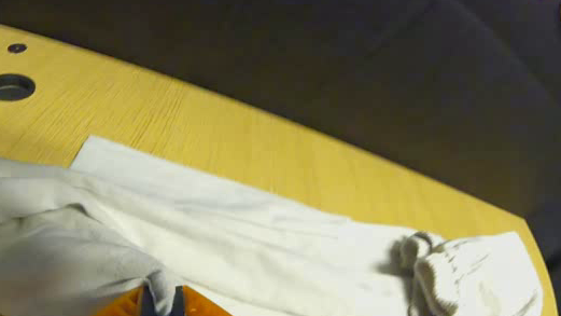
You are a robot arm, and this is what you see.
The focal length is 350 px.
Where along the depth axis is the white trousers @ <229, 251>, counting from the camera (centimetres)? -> Close to 22.2 cm.
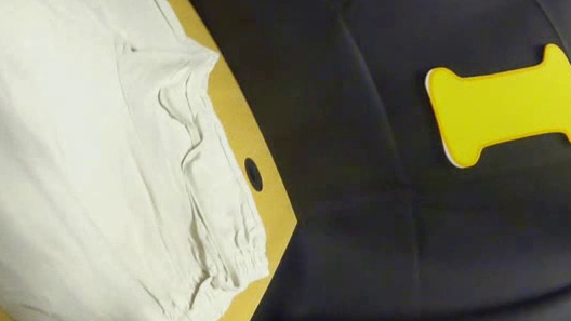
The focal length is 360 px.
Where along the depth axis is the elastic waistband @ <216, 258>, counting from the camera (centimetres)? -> Close to 28.9 cm.
